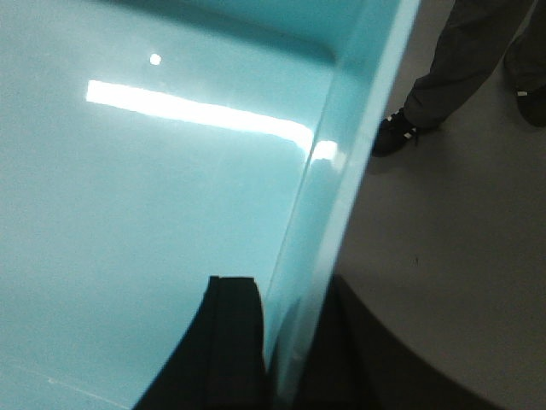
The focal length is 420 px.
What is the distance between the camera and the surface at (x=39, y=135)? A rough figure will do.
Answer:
19cm
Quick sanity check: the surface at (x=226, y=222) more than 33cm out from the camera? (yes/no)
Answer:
no
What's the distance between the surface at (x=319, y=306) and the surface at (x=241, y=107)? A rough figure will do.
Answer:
12cm
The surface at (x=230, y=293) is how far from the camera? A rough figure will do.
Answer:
10cm
